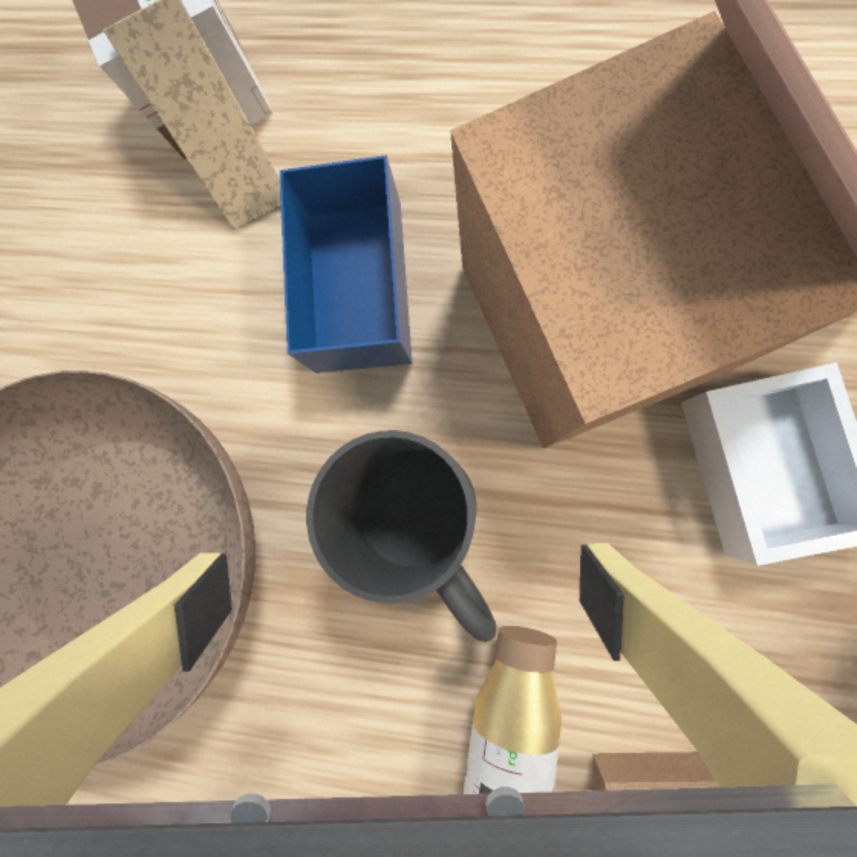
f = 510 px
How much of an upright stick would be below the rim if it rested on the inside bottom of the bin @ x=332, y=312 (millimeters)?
About 45 millimeters
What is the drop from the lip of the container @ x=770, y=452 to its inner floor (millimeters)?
About 26 millimeters
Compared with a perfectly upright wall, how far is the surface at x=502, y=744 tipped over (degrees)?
About 69 degrees
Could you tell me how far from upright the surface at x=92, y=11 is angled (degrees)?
About 90 degrees
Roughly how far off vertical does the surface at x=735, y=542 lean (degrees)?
About 0 degrees
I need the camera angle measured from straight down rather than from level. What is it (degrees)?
About 9 degrees
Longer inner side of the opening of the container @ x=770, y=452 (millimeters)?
About 74 millimeters
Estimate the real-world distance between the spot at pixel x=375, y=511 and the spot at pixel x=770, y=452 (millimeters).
About 218 millimeters
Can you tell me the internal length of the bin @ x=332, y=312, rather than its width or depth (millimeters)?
About 100 millimeters
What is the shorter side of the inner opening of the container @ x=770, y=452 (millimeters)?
About 50 millimeters
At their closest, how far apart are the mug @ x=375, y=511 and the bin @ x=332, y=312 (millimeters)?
About 49 millimeters
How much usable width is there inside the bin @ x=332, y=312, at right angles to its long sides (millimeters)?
About 57 millimeters
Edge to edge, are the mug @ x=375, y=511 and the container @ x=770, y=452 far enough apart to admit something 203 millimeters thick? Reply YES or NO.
NO
